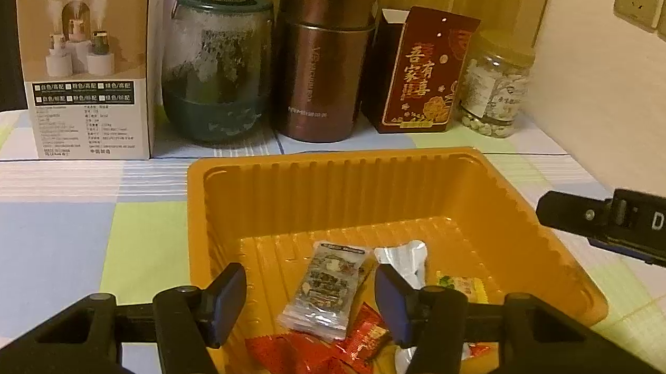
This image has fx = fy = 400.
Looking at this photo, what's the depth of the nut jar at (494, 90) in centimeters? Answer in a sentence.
In this image, the depth of the nut jar at (494, 90) is roughly 51.0 cm.
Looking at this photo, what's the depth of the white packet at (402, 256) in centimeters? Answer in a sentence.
In this image, the depth of the white packet at (402, 256) is roughly 29.3 cm.
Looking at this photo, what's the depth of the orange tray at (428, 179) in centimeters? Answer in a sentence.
In this image, the depth of the orange tray at (428, 179) is roughly 35.8 cm.
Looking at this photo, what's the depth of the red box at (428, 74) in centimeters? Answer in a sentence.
In this image, the depth of the red box at (428, 74) is roughly 46.8 cm.
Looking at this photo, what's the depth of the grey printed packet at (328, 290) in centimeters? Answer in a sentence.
In this image, the depth of the grey printed packet at (328, 290) is roughly 26.6 cm.
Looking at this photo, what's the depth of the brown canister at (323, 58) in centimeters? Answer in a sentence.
In this image, the depth of the brown canister at (323, 58) is roughly 41.7 cm.
